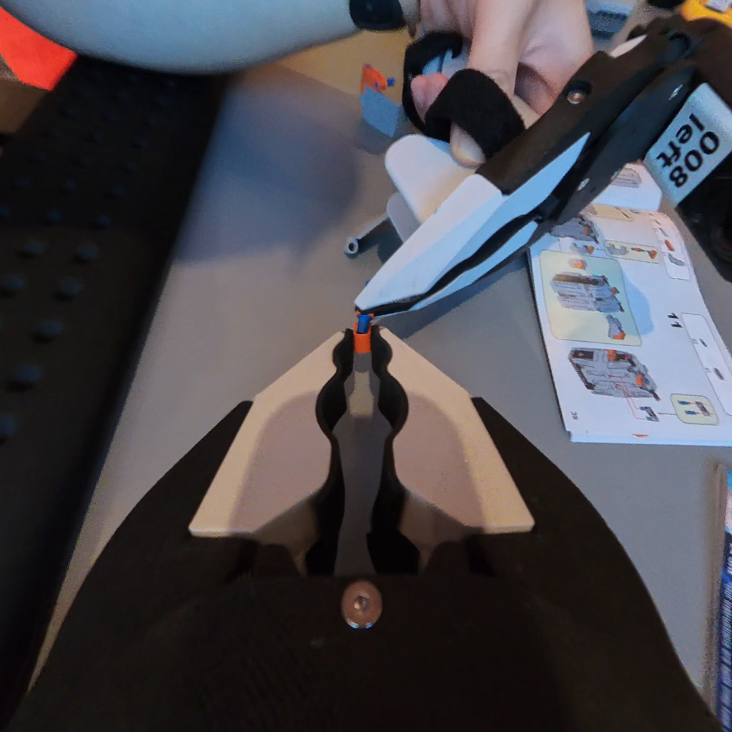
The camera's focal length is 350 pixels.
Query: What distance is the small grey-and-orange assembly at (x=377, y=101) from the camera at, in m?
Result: About 0.262 meters.
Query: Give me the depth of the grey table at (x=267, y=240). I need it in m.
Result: About 0.213 meters.
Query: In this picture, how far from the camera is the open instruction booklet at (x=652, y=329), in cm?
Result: About 21.9 centimeters.
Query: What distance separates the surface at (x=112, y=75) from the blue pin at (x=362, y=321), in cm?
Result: About 25.6 centimeters.
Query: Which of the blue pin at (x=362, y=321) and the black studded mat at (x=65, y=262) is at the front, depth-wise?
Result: The blue pin.
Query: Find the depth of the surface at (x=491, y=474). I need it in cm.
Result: About 7.4 centimeters.
